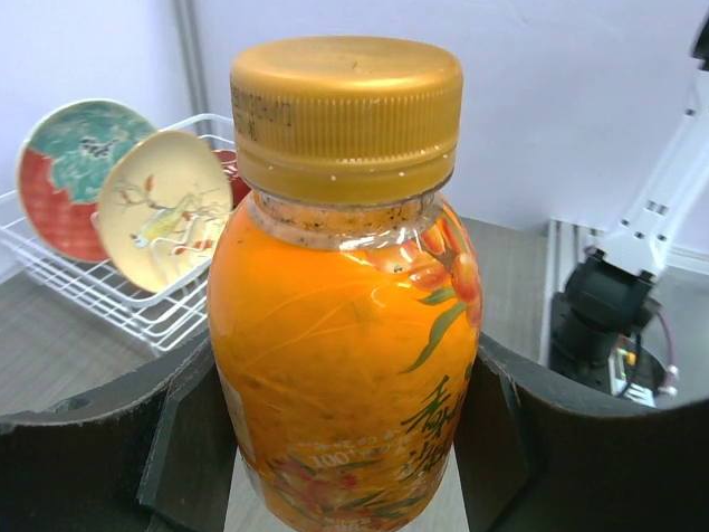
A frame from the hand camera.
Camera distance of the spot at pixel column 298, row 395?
82mm
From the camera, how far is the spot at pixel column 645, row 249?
419mm
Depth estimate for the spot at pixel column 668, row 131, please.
634mm
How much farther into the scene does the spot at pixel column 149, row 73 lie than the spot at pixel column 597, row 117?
118mm
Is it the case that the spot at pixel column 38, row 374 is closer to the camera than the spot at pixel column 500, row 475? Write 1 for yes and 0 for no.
0
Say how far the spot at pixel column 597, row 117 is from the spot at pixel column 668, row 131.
97mm
